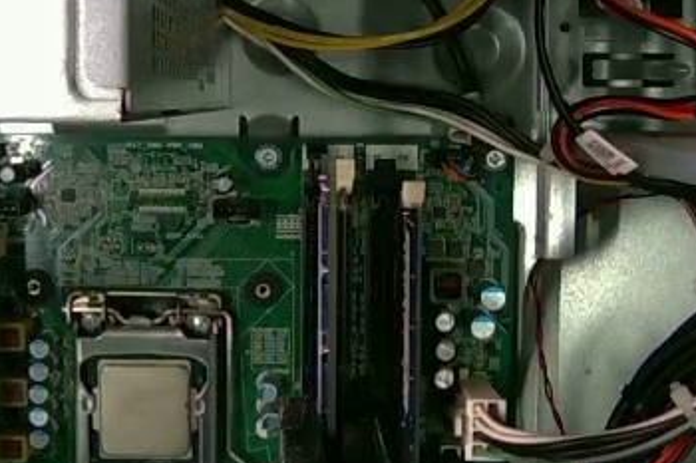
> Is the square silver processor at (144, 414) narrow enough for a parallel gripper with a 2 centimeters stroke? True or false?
False
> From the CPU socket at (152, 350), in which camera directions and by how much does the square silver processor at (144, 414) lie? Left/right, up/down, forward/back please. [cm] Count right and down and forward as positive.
-0.3, +2.1, +0.0
